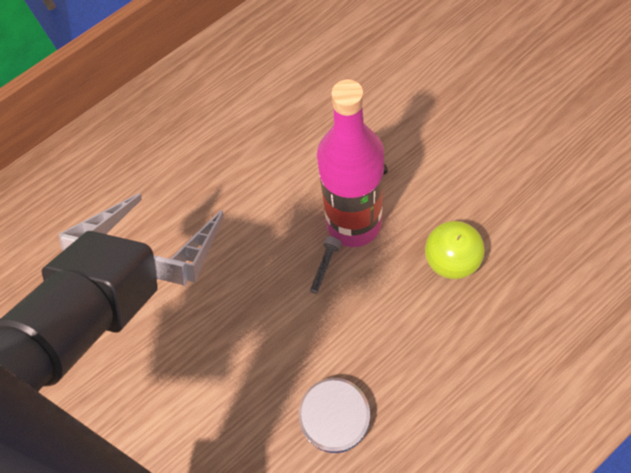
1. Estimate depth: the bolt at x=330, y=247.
About 88.7 centimetres.
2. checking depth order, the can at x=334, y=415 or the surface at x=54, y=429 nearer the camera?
The surface at x=54, y=429.
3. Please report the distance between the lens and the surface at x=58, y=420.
About 37.3 centimetres.
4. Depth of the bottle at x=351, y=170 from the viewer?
About 72.0 centimetres.
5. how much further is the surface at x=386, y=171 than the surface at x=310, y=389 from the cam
About 13.6 centimetres.
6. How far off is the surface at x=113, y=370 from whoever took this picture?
About 85.9 centimetres.
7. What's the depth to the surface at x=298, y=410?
About 82.1 centimetres.
